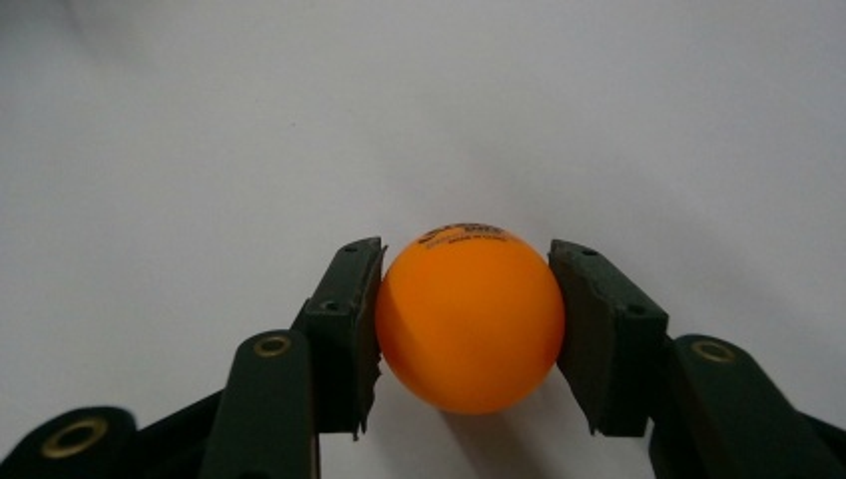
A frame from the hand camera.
Does a 5 centimeters opening suffice to grasp the orange ball across its width? Yes.
Give the depth of the orange ball relative to the camera. 7.2 centimeters.
